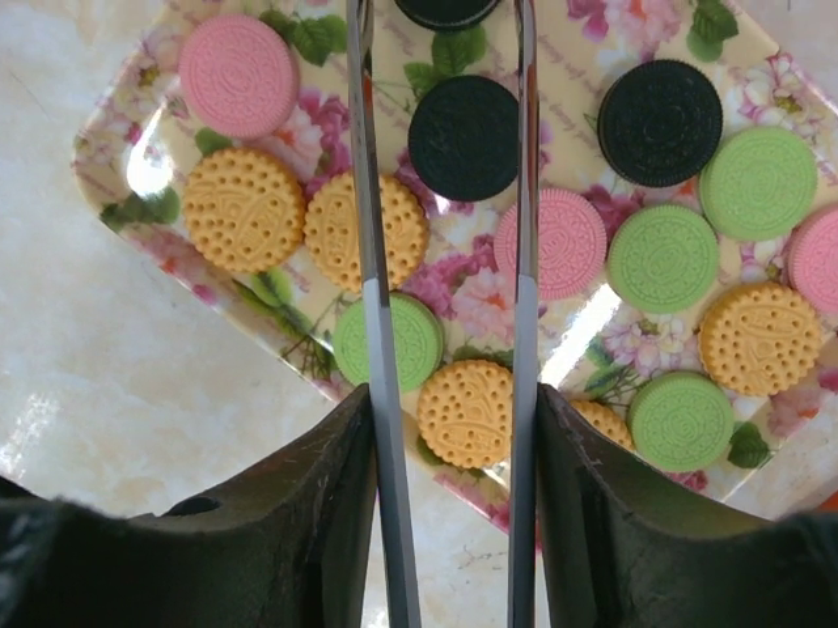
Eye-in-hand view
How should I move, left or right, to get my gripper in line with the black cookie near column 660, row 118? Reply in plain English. Relative to the gripper, the black cookie near column 660, row 118 is on the right.
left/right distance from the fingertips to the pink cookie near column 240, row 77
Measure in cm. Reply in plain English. The arm's lateral step to align the jaws with the pink cookie near column 240, row 77 is 8.4 centimetres to the left.
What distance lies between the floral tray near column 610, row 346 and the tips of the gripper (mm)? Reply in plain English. The floral tray near column 610, row 346 sits 112 millimetres from the gripper's fingertips.
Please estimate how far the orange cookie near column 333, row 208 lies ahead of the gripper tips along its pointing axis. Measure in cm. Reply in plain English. Only counting the approach direction, the orange cookie near column 333, row 208 is forward of the fingertip plane by 9.2 centimetres.
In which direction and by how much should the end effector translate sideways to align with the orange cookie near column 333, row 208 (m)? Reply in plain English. Seen from the wrist camera, the orange cookie near column 333, row 208 is offset from the fingertips by 0.050 metres to the left.
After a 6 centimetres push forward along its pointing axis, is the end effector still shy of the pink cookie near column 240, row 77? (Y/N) Y
